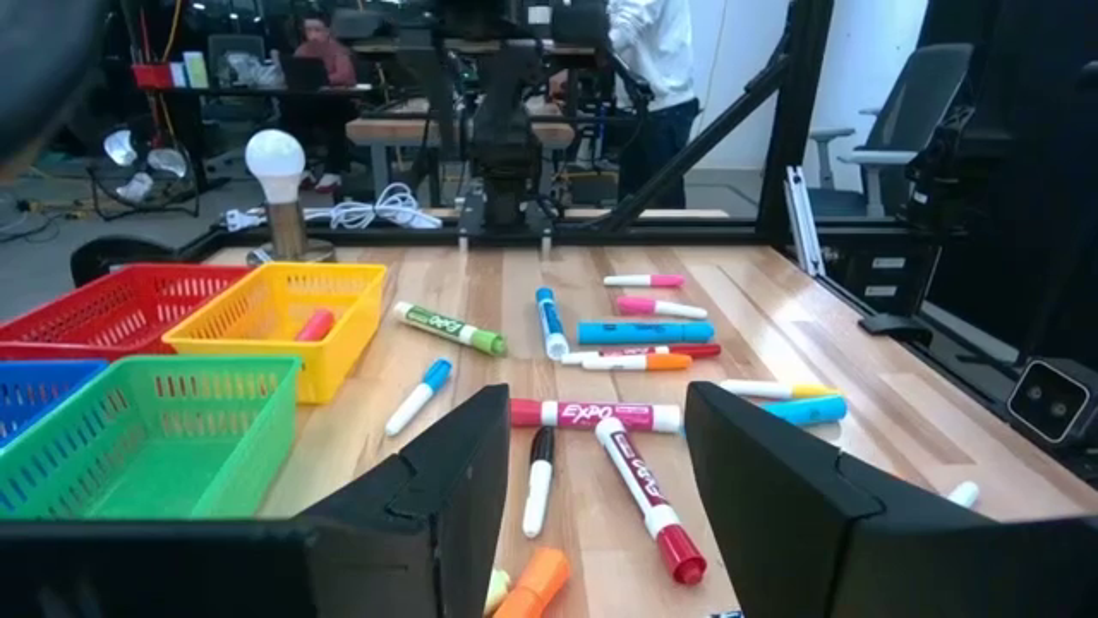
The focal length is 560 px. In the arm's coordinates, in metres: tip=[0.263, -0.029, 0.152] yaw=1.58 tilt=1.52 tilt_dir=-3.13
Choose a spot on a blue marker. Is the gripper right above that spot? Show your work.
Blue marker: pixel (601, 333)
Where the gripper would land: below the image
Gap right in the image ≈ 0.027 m
Gap up in the image ≈ 0.350 m
Image right, in the arm's axes = (cos(yaw), sin(yaw)) = (cos(1.58), sin(1.58)) = (-0.009, 1.000)
Image up, in the arm's axes = (-sin(yaw), cos(yaw)) = (-1.000, -0.009)
Move = gap right × image right + gap up × image up = 0.027 × (-0.009, 1.000) + 0.350 × (-1.000, -0.009) = (-0.350, 0.024) m
Goal = tip + move = (0.263, -0.029) + (-0.350, 0.024) = (-0.087, -0.005) m
Distance to move = √((-0.350)² + 0.024²) = 0.351 m
Lined up (within 0.02 m)? 0.351 ≥ 0.02, so no
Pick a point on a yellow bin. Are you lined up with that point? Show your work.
Yellow bin: pixel (249, 323)
Where the gripper would land: below the image
Gap right in the image ≈ -0.268 m
Gap up in the image ≈ 0.327 m
Image right, in the arm's axes = (cos(yaw), sin(yaw)) = (cos(1.58), sin(1.58)) = (-0.009, 1.000)
Image up, in the arm's axes = (-sin(yaw), cos(yaw)) = (-1.000, -0.009)
Move = gap right × image right + gap up × image up = -0.268 × (-0.009, 1.000) + 0.327 × (-1.000, -0.009) = (-0.325, -0.271) m
Goal = tip + move = (0.263, -0.029) + (-0.325, -0.271) = (-0.062, -0.300) m
Distance to move = √((-0.325)² + (-0.271)²) = 0.423 m
Lined up (within 0.02 m)? 0.423 ≥ 0.02, so no
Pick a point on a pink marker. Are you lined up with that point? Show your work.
Pink marker: pixel (642, 418)
Where the gripper would land: below the image
Gap right in the image ≈ 0.046 m
Gap up in the image ≈ 0.225 m
Image right, in the arm's axes = (cos(yaw), sin(yaw)) = (cos(1.58), sin(1.58)) = (-0.009, 1.000)
Image up, in the arm's axes = (-sin(yaw), cos(yaw)) = (-1.000, -0.009)
Move = gap right × image right + gap up × image up = 0.046 × (-0.009, 1.000) + 0.225 × (-1.000, -0.009) = (-0.225, 0.044) m
Goal = tip + move = (0.263, -0.029) + (-0.225, 0.044) = (0.038, 0.015) m
Distance to move = √((-0.225)² + 0.044²) = 0.229 m
Lined up (within 0.02 m)? 0.229 ≥ 0.02, so no
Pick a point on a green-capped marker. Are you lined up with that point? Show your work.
Green-capped marker: pixel (417, 316)
Where the gripper would land: below the image
Gap right in the image ≈ -0.138 m
Gap up in the image ≈ 0.369 m
Image right, in the arm's axes = (cos(yaw), sin(yaw)) = (cos(1.58), sin(1.58)) = (-0.009, 1.000)
Image up, in the arm's axes = (-sin(yaw), cos(yaw)) = (-1.000, -0.009)
Move = gap right × image right + gap up × image up = -0.138 × (-0.009, 1.000) + 0.369 × (-1.000, -0.009) = (-0.368, -0.141) m
Goal = tip + move = (0.263, -0.029) + (-0.368, -0.141) = (-0.105, -0.170) m
Distance to move = √((-0.368)² + (-0.141)²) = 0.394 m
Lined up (within 0.02 m)? 0.394 ≥ 0.02, so no
